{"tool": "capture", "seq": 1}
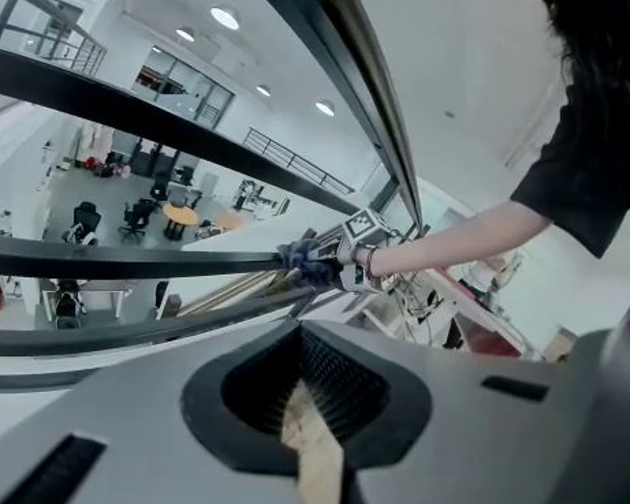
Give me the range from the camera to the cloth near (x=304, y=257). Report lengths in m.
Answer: Approximately 0.52m.
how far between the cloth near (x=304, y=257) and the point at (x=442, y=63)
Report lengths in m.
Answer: Approximately 3.60m.
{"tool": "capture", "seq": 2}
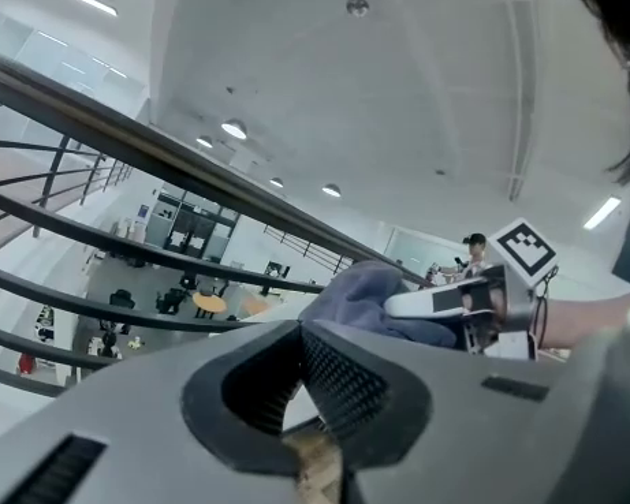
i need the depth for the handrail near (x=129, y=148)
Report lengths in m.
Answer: Approximately 0.27m.
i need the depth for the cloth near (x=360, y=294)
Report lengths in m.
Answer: Approximately 0.22m.
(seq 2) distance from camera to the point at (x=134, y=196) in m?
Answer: Approximately 5.56m.
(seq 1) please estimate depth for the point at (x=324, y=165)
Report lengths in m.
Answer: Approximately 6.37m.
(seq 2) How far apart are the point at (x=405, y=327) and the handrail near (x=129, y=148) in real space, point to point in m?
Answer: Approximately 0.52m.
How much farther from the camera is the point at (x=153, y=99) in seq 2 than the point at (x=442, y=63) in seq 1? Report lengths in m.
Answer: 0.79m.
